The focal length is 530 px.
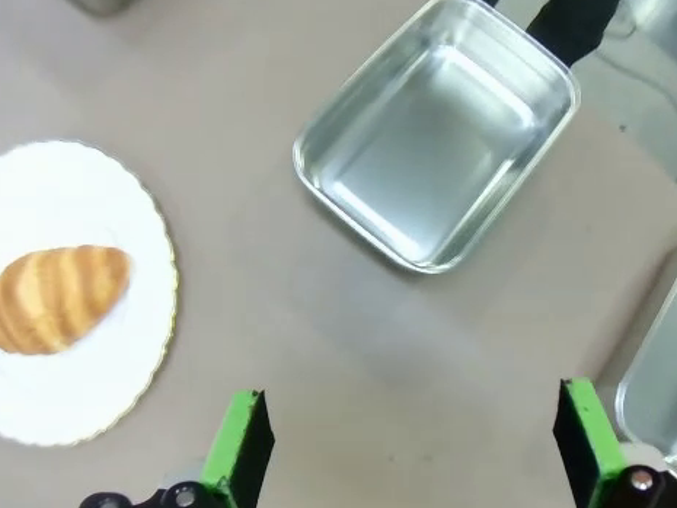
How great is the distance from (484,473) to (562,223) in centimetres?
19.6

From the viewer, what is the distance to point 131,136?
1.220 feet

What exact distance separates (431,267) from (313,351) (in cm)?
10.0

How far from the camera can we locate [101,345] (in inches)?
13.39

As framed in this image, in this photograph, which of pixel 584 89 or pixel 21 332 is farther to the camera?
pixel 584 89

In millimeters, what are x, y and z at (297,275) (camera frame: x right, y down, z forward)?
(-28, 15, 360)

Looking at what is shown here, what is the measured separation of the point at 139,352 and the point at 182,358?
3.1cm

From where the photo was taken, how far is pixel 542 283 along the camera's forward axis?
0.365m

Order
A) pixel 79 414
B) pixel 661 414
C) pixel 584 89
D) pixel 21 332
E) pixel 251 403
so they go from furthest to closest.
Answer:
pixel 584 89, pixel 661 414, pixel 79 414, pixel 21 332, pixel 251 403

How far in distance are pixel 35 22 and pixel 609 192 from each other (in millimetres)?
515

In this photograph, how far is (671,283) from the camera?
320 mm

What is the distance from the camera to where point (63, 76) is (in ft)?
1.240

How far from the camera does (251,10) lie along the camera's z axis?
392mm

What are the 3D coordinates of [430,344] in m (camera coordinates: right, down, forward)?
(0.063, 0.063, 0.356)

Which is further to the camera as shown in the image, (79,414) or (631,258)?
(631,258)

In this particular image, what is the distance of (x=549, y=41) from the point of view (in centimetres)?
101.7

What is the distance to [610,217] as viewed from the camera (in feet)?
1.233

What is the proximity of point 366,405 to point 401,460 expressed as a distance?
4.7 centimetres

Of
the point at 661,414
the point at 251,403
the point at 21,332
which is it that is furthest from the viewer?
the point at 661,414

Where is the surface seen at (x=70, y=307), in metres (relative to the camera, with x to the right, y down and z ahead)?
(-0.176, 0.035, 0.313)

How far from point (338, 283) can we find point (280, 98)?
14.5cm

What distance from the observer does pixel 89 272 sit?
1.049 ft

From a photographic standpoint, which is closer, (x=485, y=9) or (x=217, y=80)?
(x=485, y=9)
